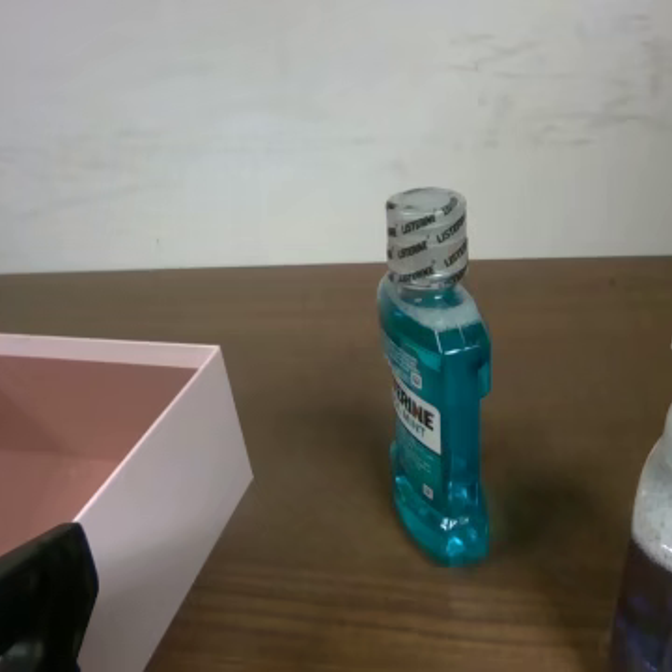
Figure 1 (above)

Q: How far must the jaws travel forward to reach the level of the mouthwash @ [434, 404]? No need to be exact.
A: Something like 6 inches.
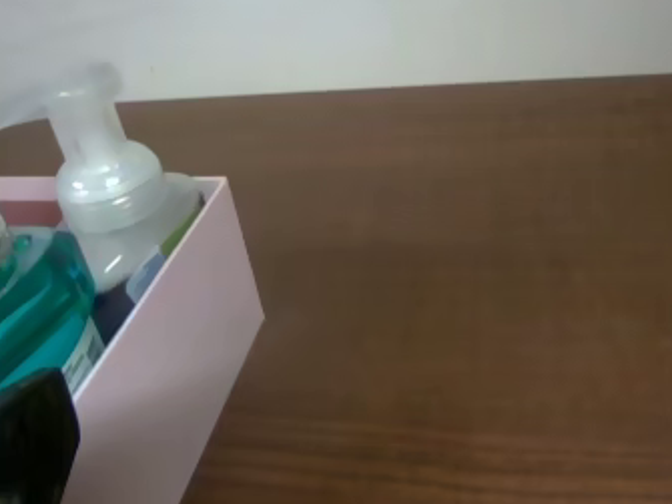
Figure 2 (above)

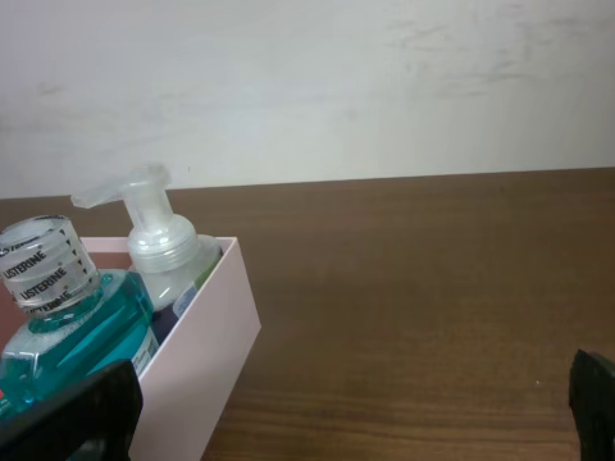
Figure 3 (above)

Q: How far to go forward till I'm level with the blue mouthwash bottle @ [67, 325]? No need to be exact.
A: Roughly 3 inches ahead of the tips.
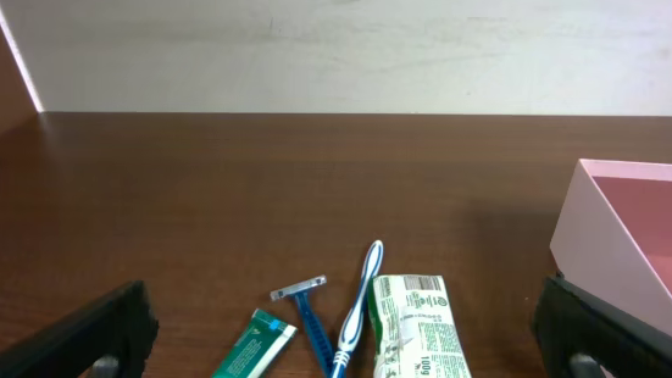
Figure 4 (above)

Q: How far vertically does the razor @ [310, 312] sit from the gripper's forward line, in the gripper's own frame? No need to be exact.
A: Looks like 6 inches down.
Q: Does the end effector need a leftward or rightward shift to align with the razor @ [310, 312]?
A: Hmm, left.
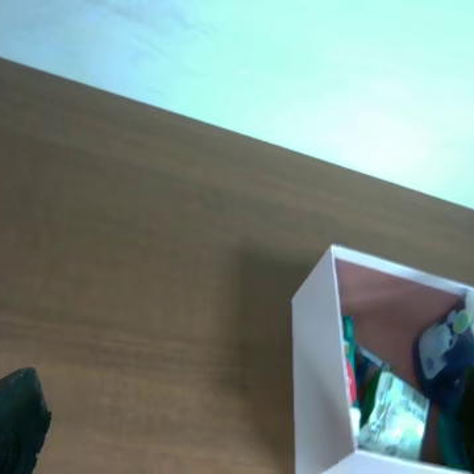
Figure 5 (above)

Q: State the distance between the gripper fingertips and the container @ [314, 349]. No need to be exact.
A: I estimate 11 inches.
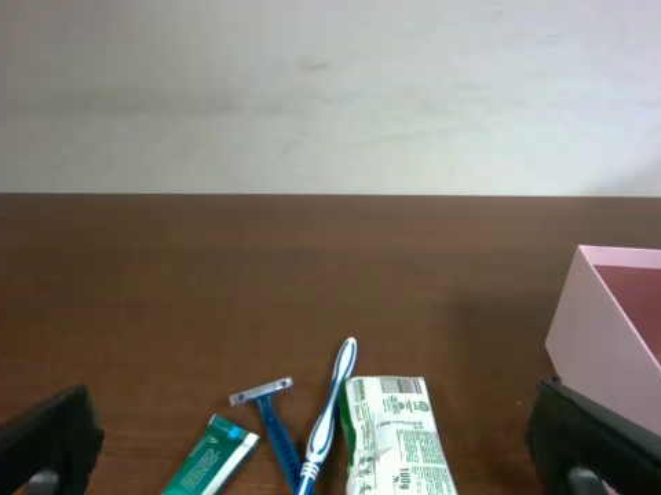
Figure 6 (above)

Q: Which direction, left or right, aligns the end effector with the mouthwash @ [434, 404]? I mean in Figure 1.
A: Right.
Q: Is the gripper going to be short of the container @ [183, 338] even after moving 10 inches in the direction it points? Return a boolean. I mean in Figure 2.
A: False
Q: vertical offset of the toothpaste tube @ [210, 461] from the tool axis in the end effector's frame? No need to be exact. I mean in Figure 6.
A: Move 6 inches down.
